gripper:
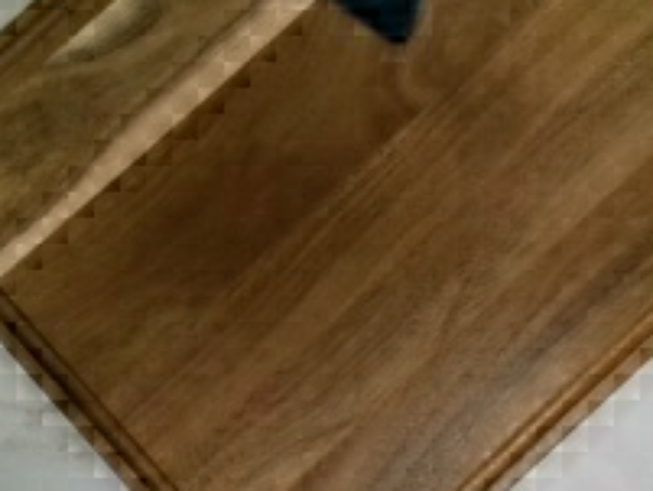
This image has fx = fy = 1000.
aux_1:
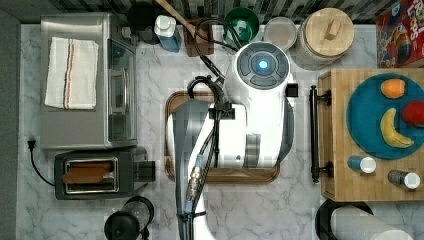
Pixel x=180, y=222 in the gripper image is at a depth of 46.3 cm.
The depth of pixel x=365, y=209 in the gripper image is 45.7 cm.
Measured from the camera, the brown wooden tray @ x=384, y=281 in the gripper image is 45.1 cm away.
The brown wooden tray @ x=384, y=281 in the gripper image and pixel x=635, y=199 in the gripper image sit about 11.9 cm from each other.
